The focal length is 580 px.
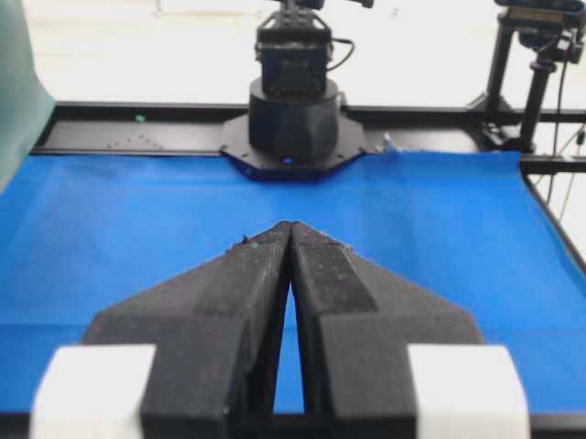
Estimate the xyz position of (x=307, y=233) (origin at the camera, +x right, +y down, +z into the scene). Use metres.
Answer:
(0.006, 0.005, 0.150)

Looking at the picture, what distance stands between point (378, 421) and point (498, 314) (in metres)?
0.514

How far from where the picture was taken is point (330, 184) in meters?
0.746

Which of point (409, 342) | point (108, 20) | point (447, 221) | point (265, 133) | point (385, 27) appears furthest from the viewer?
point (108, 20)

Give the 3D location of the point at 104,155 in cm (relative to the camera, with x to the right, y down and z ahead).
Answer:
(-24.4, -8.3, 79.8)

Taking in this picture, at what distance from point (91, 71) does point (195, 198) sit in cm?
219.7

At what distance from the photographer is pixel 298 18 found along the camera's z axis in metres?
0.748

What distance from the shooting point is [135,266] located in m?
0.607

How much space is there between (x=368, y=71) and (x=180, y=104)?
166.0 centimetres

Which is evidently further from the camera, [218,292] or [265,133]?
[265,133]

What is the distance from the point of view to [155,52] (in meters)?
2.913

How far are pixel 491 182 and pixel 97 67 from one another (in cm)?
237.7

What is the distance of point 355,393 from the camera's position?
78mm

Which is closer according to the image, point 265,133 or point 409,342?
point 409,342

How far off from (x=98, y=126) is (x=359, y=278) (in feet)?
2.798

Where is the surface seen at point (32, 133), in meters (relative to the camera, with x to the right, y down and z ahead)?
(-0.361, -0.119, 0.838)

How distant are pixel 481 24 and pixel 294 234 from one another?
10.666ft

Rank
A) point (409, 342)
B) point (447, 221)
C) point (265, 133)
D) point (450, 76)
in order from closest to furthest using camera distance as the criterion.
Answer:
point (409, 342) → point (447, 221) → point (265, 133) → point (450, 76)

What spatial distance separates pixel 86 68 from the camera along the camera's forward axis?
2.722 m

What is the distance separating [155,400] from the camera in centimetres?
7.5

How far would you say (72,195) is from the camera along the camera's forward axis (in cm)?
72.3

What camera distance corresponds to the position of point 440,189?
0.739 meters

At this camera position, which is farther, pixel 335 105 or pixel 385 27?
pixel 385 27
